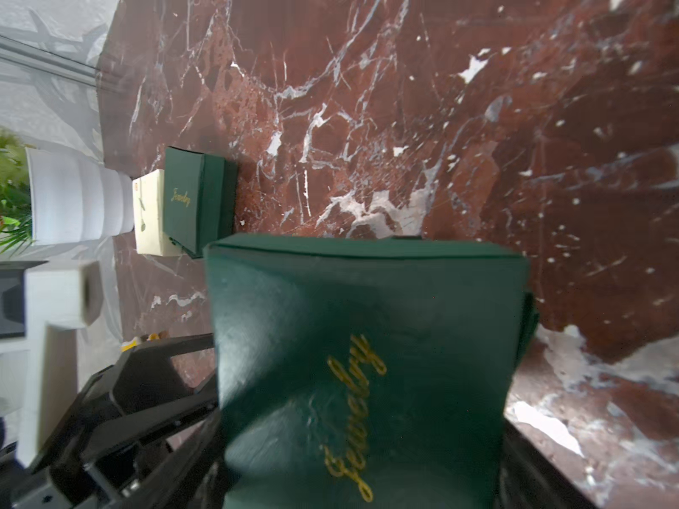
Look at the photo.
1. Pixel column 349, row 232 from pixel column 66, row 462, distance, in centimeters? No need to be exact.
Approximately 18 centimeters
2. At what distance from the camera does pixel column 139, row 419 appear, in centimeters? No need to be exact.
Approximately 14 centimeters
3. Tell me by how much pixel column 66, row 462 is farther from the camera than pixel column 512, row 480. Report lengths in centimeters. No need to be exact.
Approximately 6 centimeters
